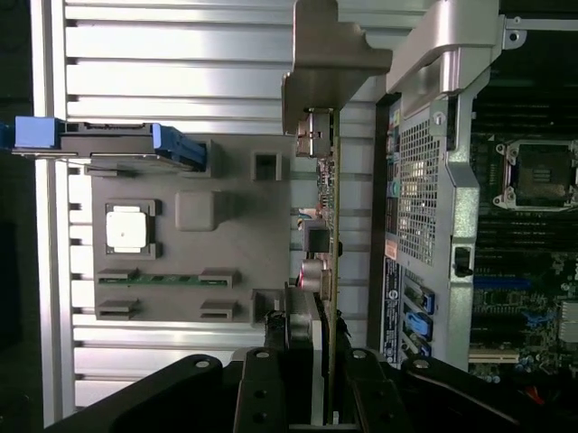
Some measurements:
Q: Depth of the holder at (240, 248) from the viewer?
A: 39.2cm
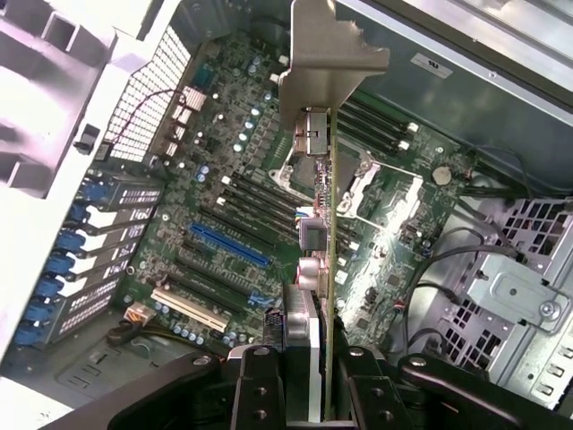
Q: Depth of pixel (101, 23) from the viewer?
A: 37.8cm
